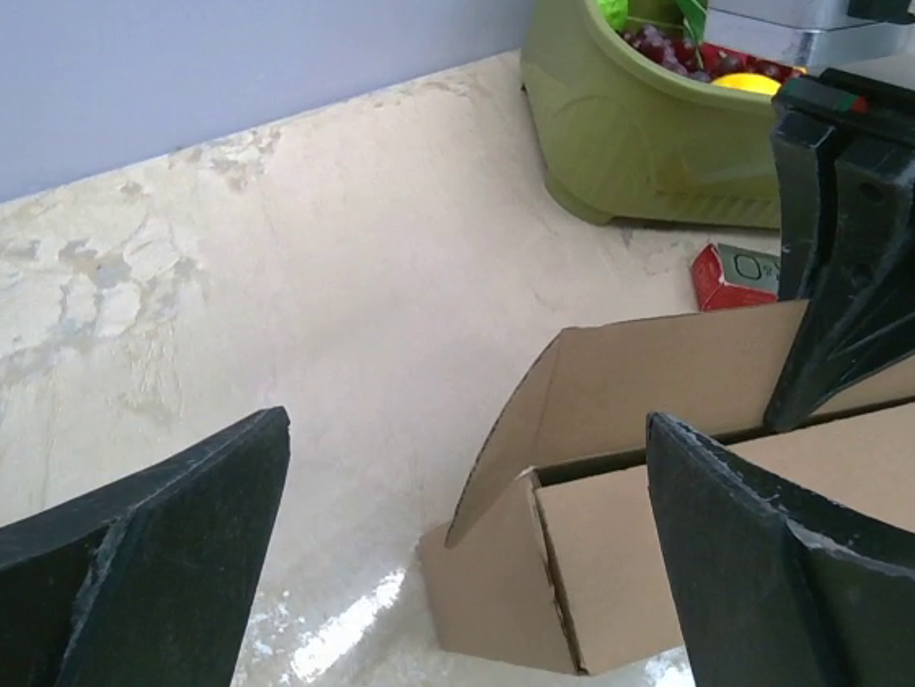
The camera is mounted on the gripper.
If you faced the camera, which of your ears, right or left, would be farther from the olive-green plastic bin at (643, 142)? -> right
Suppose the picture is shown in a mirror. Does the olive-green plastic bin at (643, 142) then appear on the right? -> no
